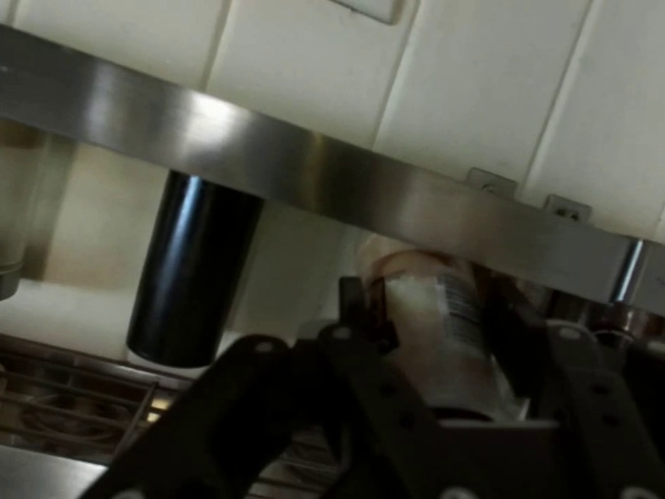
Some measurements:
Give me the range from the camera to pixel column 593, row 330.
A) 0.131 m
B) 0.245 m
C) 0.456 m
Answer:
B)
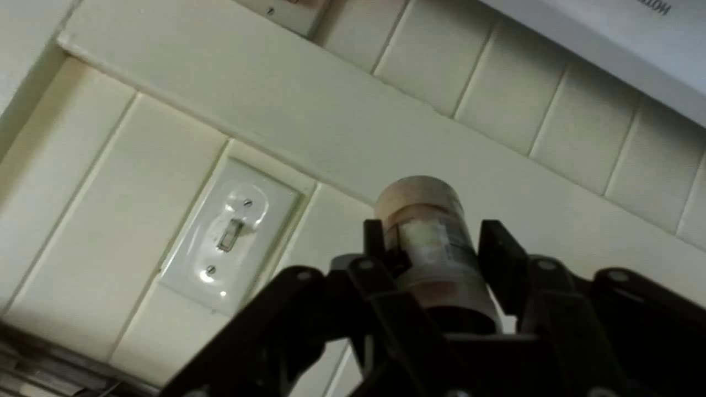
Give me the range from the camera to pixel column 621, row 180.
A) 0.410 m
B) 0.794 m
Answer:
A)
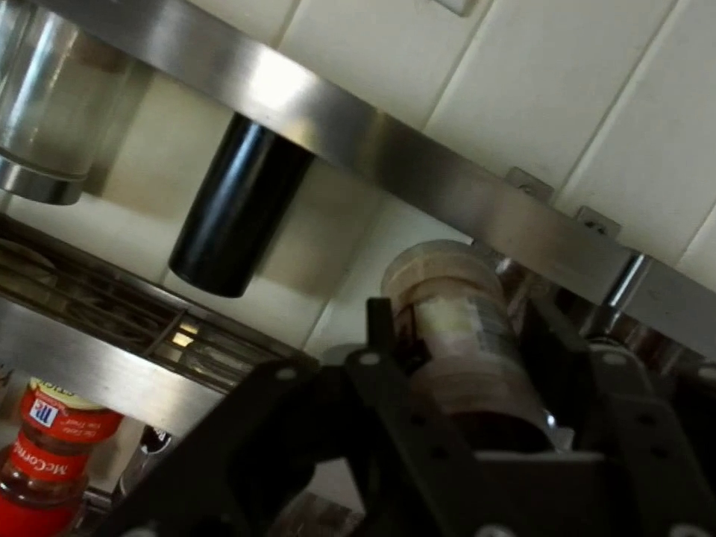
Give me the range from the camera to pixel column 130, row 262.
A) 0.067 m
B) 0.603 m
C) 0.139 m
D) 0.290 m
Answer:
D)
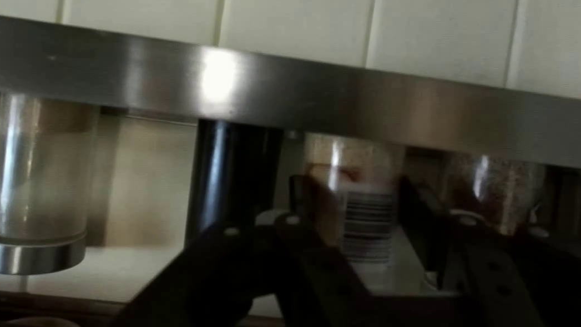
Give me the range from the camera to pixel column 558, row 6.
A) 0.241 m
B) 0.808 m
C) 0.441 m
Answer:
A)
